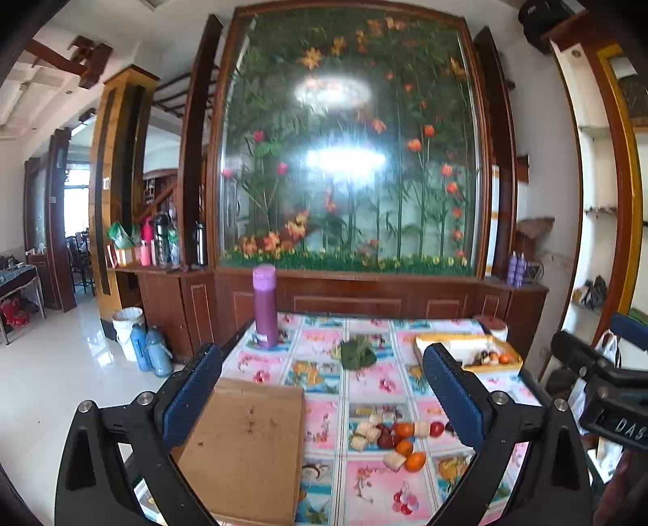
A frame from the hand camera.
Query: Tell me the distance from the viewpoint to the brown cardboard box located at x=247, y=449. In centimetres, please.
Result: About 32 cm from the camera.
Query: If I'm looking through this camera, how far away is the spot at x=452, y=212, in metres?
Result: Looks like 1.46 m.
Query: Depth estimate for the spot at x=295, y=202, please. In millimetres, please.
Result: I'd estimate 1475 mm.
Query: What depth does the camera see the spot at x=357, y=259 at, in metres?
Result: About 1.55 m from the camera.
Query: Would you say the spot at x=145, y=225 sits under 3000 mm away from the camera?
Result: Yes.
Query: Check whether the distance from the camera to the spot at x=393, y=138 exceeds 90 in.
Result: No.
